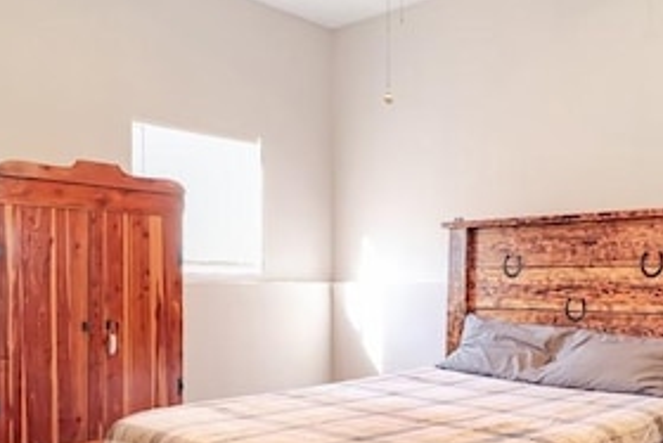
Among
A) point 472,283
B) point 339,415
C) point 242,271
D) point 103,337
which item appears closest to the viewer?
point 339,415

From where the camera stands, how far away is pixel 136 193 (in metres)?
3.52

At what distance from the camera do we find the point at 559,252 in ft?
11.8

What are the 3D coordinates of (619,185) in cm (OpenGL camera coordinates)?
(151, 19, -356)

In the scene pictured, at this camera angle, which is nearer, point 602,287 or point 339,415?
point 339,415

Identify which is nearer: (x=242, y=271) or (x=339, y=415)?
(x=339, y=415)

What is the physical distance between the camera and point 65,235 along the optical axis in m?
3.29

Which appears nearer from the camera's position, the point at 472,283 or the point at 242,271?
the point at 472,283

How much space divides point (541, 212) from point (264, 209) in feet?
6.07

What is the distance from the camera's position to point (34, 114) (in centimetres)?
385

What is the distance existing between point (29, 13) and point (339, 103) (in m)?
2.02

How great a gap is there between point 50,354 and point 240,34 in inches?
95.0

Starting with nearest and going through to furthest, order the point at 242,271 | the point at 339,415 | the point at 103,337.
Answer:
the point at 339,415
the point at 103,337
the point at 242,271

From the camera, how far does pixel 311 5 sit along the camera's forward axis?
192 inches

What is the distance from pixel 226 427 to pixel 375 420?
1.63ft

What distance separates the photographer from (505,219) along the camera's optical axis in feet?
12.7

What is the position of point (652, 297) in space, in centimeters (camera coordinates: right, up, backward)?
(154, -36, -319)

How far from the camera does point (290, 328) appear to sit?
4777mm

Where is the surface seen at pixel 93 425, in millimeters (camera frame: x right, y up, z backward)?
(-1045, -925, -3285)

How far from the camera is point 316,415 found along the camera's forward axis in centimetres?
250

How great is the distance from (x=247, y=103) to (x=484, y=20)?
62.0 inches

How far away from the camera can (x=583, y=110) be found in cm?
374

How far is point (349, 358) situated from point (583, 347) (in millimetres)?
2101
